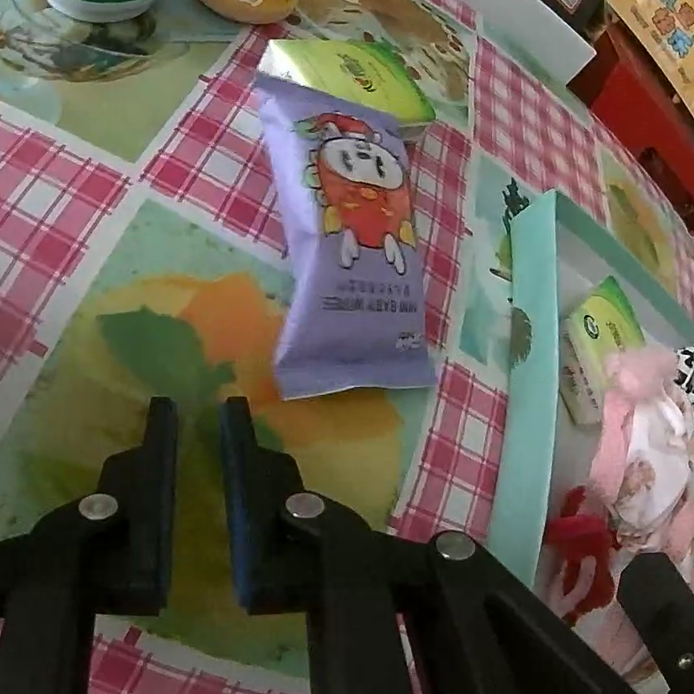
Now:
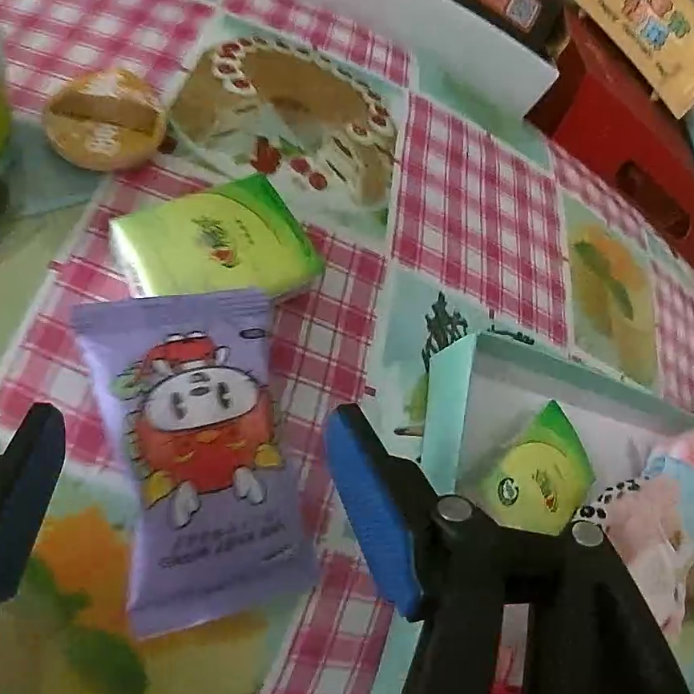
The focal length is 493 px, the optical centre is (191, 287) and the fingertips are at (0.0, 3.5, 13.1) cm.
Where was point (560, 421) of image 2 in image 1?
[619, 294]
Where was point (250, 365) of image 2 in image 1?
[397, 153]
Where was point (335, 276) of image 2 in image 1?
[433, 142]
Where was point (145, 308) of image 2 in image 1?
[309, 92]
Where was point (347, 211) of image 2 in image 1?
[438, 100]
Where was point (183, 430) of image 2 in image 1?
[351, 181]
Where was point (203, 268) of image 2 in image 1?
[348, 86]
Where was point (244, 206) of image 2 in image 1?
[373, 57]
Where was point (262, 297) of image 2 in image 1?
[394, 122]
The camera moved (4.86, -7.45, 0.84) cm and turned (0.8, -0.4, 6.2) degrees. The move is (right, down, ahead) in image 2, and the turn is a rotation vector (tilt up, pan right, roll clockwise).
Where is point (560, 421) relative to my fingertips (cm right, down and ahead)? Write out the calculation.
Same point in image 1: (619, 294)
Lens distortion: too large to triangulate
Depth by eye ≈ 16.0 cm
Right of the camera ≈ 15.6 cm
Down from the camera ≈ 5.7 cm
From the fingertips = (right, down, depth) - fingertips = (15.6, 5.7, 16.0) - (0.0, 3.5, 13.1) = (15.6, 2.2, 2.9) cm
Is that point where the fingertips would close? no
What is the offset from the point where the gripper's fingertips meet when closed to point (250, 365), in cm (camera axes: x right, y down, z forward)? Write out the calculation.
Same point in image 1: (397, 153)
Lens distortion: significant, but it mostly cancels in the depth
Corrected for the turn = (397, 153) rotated by (-0.8, 0.4, -6.2) degrees = (385, 138)
Parallax in y = 138 - 365 = -227 px
Pixels from centre = 138 - 287 = -149 px
Depth = (focal length · move down - pixels from centre · move ahead) / parallax = (493 · (-7.45) - (-149) · 0.84) / (-227) = (-3672.85 - (-125.16)) / (-227) = -3547.69 / (-227) = 15.6 cm
Right of the camera = (x - centre x) · depth / focal length = (250 - 191) · 15.6 / 493 = 1.9 cm
Down from the camera = (y - centre y) · depth / focal length = (365 - 287) · 15.6 / 493 = 2.5 cm
From the fingertips = (right, down, depth) - fingertips = (1.9, 2.5, 15.6) - (0.0, 3.5, 13.1) = (1.9, -1.0, 2.5) cm
Is that point where the fingertips would close? no
